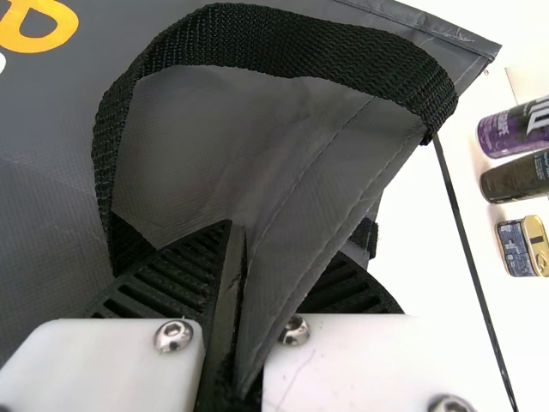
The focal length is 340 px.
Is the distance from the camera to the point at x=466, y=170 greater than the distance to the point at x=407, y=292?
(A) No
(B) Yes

(B) Yes

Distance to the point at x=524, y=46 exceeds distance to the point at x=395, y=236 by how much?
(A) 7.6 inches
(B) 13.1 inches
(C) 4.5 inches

(A) 7.6 inches

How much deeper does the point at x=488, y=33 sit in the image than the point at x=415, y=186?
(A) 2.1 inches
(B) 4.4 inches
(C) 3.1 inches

(C) 3.1 inches

